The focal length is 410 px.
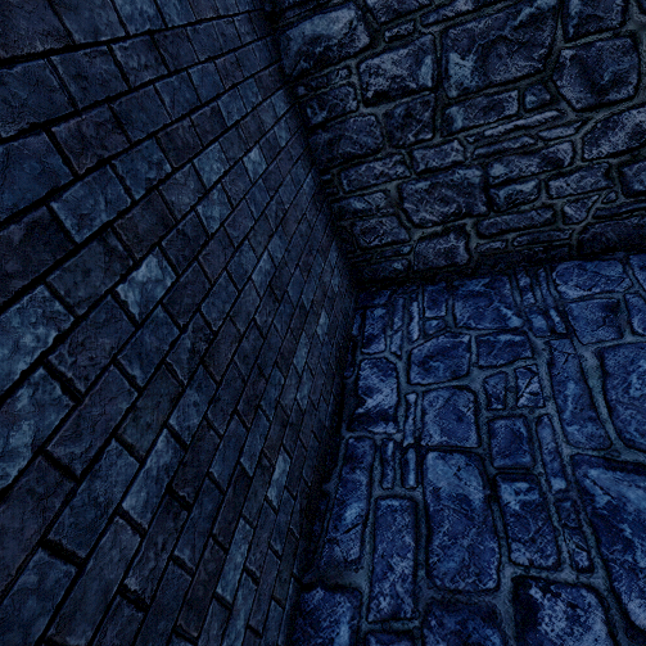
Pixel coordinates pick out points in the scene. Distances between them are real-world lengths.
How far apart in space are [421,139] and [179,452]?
11.4 ft

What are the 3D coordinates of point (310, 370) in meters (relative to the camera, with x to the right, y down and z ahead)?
(-0.11, 0.38, 3.29)

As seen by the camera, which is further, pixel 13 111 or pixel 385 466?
pixel 385 466

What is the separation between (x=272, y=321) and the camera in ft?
9.15

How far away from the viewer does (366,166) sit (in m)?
4.11

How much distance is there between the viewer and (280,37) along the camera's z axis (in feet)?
11.6

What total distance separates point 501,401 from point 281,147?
2708 millimetres

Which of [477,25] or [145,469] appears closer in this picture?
[145,469]

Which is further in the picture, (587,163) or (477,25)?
(587,163)

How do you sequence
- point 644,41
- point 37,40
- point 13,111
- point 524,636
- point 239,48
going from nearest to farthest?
point 13,111 → point 37,40 → point 524,636 → point 239,48 → point 644,41

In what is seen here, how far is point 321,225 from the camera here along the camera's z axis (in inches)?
160

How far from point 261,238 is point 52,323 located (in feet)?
5.43

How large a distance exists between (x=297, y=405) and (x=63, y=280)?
190 cm

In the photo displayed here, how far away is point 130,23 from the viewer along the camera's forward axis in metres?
1.84

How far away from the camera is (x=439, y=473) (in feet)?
9.80

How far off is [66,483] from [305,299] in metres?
2.31

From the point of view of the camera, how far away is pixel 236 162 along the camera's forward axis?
2611mm

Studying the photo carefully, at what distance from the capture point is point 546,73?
3384 mm

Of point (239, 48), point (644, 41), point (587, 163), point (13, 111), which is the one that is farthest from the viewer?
point (587, 163)

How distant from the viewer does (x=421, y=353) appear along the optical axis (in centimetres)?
398

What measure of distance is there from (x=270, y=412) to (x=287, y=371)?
1.26 ft

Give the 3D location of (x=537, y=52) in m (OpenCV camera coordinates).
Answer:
(1.71, -2.17, 3.30)

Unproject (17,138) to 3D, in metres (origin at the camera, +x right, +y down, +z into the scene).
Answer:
(-0.98, -0.59, 1.28)
